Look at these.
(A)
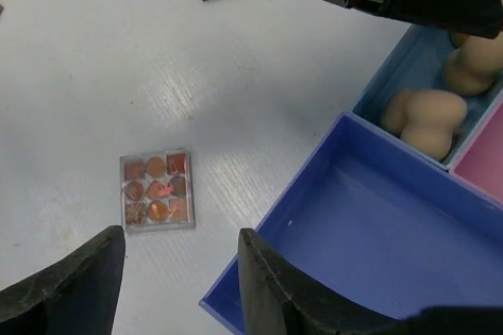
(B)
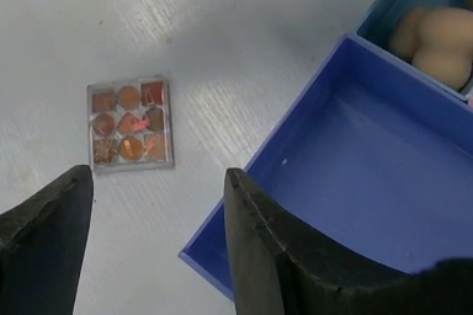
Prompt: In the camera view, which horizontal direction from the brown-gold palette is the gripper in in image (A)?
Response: right

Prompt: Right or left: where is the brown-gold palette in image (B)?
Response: left

